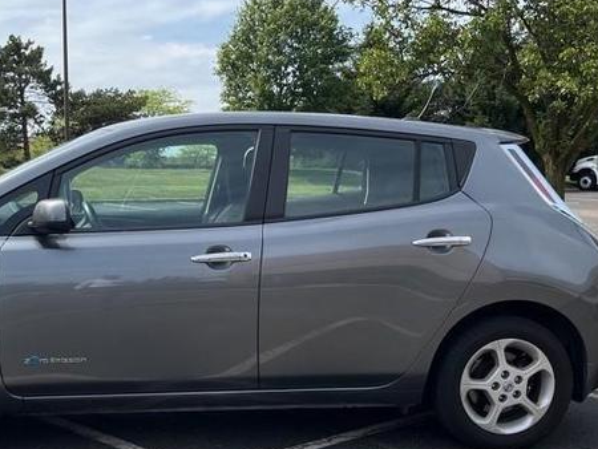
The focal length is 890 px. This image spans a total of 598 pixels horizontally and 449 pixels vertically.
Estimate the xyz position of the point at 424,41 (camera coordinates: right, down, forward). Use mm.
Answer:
(2226, -3280, 17039)

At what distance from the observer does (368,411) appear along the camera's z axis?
17.3 ft

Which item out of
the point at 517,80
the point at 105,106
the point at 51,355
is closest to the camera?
the point at 51,355

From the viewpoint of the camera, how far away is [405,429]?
4.90 metres

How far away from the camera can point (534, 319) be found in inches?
183

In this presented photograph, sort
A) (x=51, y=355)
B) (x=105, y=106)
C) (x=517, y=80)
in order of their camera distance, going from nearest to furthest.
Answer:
1. (x=51, y=355)
2. (x=517, y=80)
3. (x=105, y=106)

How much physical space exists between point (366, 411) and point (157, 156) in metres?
2.03

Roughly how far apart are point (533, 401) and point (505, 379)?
7.7 inches

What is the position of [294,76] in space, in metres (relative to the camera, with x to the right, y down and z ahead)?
(-0.36, -8.28, 51.74)

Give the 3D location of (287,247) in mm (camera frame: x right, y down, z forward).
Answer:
(-56, 111, 4240)

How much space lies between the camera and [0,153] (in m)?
69.2

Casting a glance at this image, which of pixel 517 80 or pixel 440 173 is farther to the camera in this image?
pixel 517 80

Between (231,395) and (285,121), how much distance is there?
137 cm

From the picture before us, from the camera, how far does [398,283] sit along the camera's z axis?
4.36m

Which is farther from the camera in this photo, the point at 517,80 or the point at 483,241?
the point at 517,80

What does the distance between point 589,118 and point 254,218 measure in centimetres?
1324

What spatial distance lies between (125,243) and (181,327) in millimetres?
467

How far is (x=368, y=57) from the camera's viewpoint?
704 inches

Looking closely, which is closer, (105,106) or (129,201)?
(129,201)

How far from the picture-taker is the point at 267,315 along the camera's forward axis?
13.7 ft

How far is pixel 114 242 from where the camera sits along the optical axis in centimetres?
409

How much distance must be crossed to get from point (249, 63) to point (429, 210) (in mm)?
48410

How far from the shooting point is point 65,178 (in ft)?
13.7
